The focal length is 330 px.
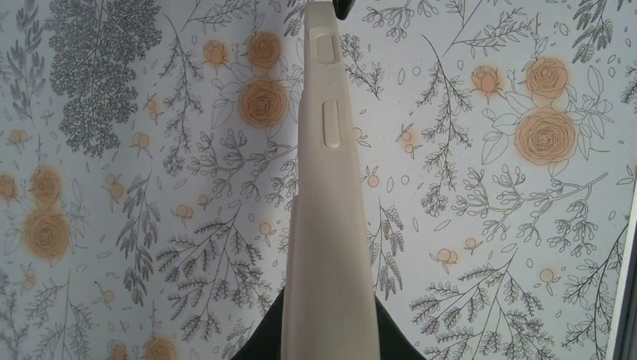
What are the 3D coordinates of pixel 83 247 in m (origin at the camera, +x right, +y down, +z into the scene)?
(-0.200, 0.058, 0.272)

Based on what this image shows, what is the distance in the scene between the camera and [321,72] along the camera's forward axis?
3.65 inches

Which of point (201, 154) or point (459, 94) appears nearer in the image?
point (459, 94)

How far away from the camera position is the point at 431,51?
9.14 inches

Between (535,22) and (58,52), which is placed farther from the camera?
(58,52)

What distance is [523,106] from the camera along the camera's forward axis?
22.4 cm

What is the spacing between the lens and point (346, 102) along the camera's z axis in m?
0.086

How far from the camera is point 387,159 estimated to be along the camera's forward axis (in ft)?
0.778

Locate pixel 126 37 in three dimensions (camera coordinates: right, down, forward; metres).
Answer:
(-0.159, -0.117, 0.264)

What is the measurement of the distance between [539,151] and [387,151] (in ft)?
0.340

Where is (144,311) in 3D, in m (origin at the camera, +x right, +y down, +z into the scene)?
(-0.144, 0.109, 0.265)

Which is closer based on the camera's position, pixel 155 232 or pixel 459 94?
pixel 459 94

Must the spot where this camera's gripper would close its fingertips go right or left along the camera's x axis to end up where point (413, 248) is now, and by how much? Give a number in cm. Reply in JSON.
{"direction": "right", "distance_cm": 6.6}

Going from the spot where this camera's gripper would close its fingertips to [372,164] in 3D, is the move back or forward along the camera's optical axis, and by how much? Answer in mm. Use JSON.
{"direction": "forward", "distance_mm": 144}

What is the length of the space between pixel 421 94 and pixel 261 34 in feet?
0.424

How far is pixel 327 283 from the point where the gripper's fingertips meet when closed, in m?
0.035

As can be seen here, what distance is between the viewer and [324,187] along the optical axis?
7.2 centimetres

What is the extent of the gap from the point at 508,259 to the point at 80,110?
35.5 cm

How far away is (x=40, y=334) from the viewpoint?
0.914 feet

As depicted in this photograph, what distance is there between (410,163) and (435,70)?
6.9 cm

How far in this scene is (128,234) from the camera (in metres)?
0.266

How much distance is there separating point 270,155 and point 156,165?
0.312 feet

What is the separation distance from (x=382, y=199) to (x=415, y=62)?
10.2 centimetres

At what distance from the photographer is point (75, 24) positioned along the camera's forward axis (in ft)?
0.886

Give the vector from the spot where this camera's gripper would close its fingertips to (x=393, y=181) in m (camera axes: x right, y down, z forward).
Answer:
(0.052, -0.032, 0.142)
